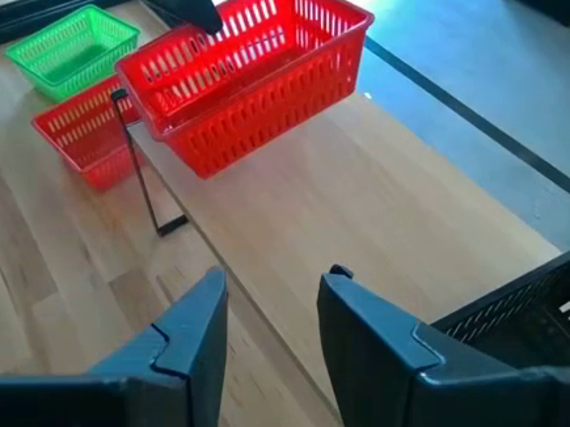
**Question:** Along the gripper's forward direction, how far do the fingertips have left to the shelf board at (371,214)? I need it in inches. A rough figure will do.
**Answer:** Approx. 8 in.

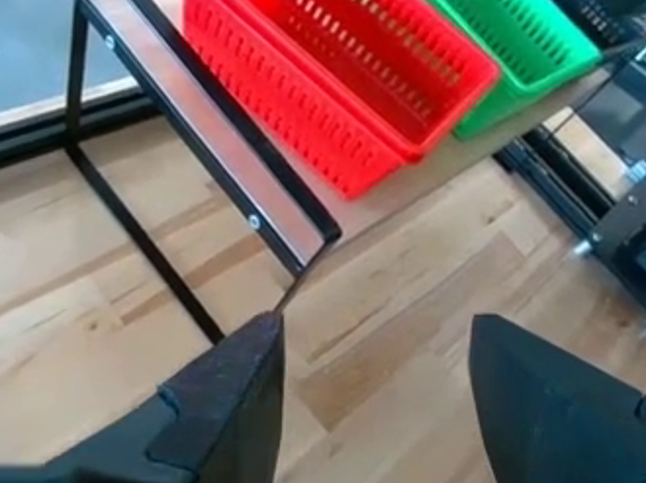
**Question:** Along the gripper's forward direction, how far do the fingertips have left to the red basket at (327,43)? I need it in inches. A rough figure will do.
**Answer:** Approx. 12 in.

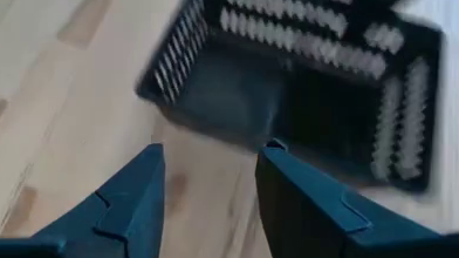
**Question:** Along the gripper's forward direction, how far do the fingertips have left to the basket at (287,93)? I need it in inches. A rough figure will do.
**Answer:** Approx. 9 in.

